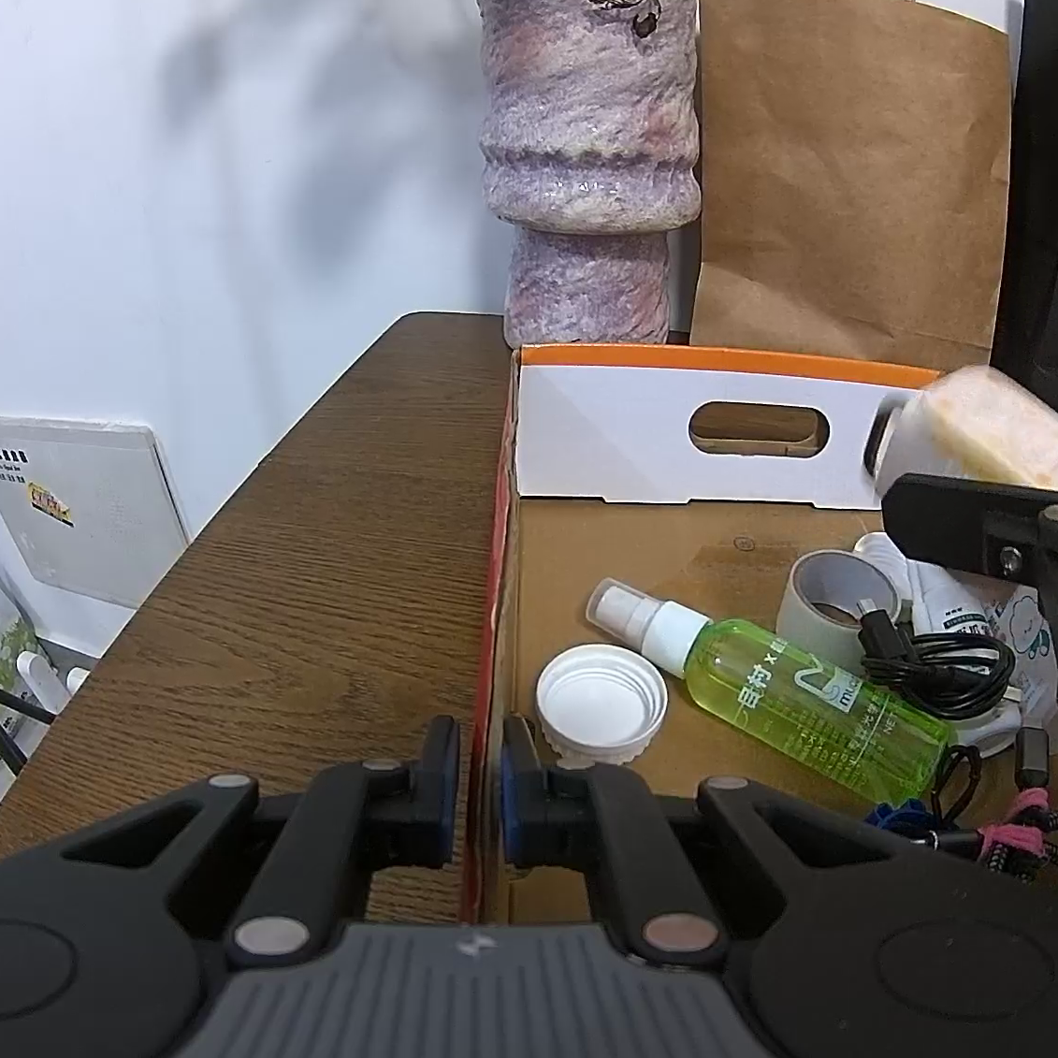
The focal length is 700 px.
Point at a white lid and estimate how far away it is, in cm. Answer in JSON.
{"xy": [601, 703], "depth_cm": 21.6}
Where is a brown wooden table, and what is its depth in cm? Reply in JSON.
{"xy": [315, 543], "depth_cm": 31.1}
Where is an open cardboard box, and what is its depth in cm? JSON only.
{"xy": [708, 514], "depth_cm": 30.9}
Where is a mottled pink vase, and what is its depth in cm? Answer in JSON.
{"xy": [591, 140], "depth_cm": 31.8}
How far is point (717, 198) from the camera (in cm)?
38.5
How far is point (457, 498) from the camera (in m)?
0.33
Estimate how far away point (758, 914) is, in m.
0.07
